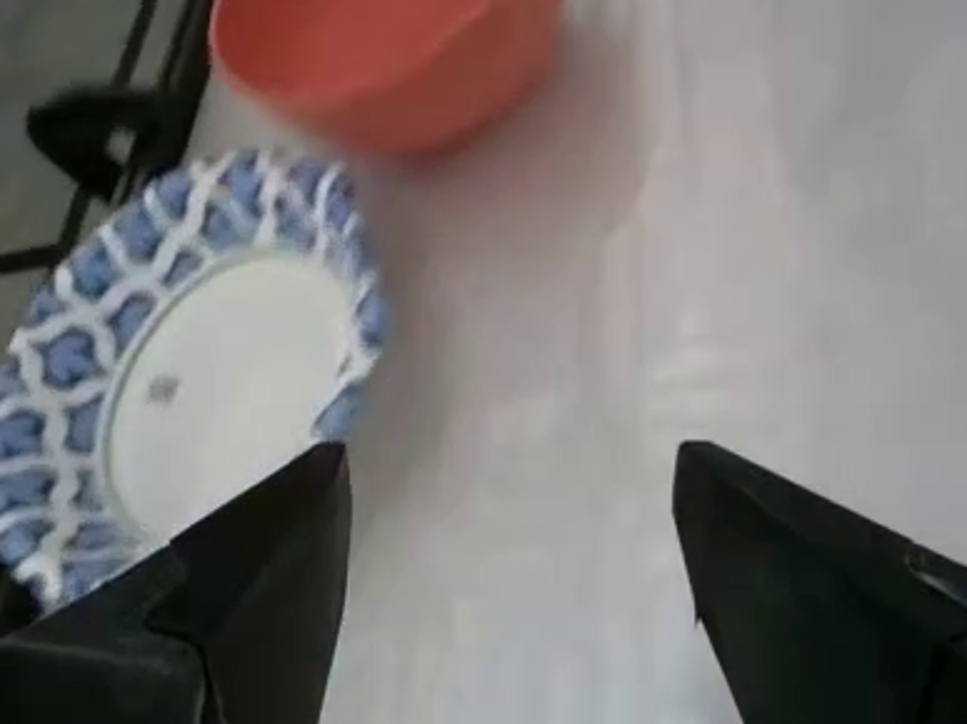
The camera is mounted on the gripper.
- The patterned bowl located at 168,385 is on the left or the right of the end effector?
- left
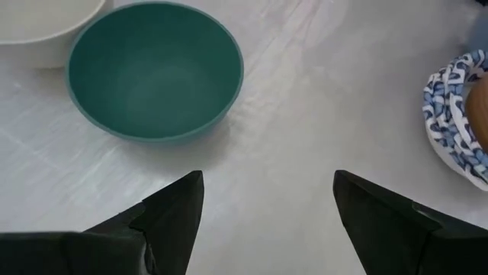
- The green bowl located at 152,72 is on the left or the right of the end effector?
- left
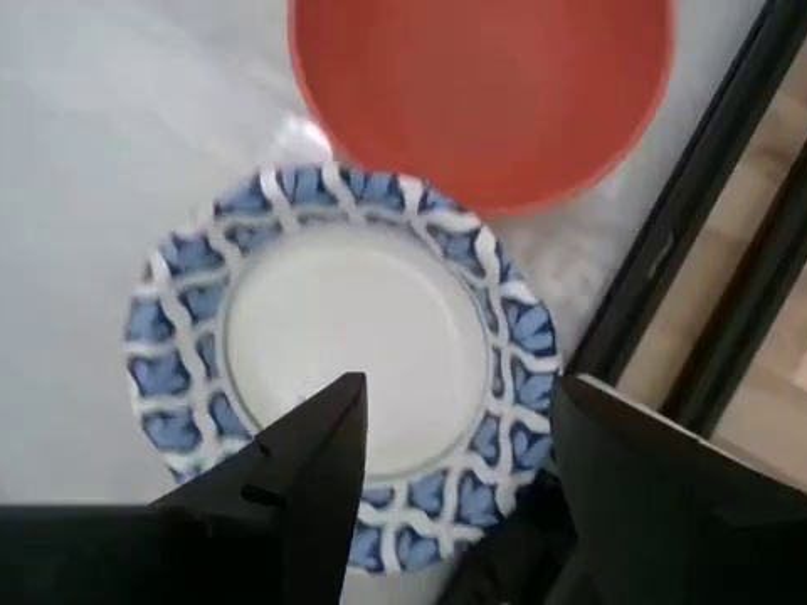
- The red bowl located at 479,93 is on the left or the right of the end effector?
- right
